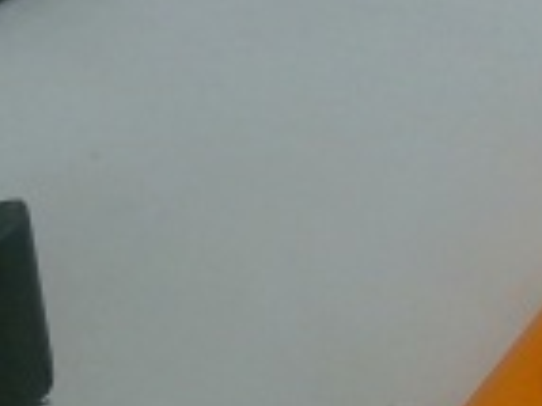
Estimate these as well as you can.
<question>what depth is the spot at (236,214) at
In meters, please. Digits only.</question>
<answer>0.281</answer>
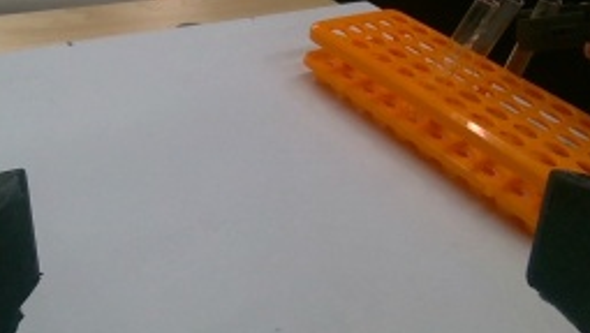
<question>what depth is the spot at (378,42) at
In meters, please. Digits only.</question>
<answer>0.434</answer>
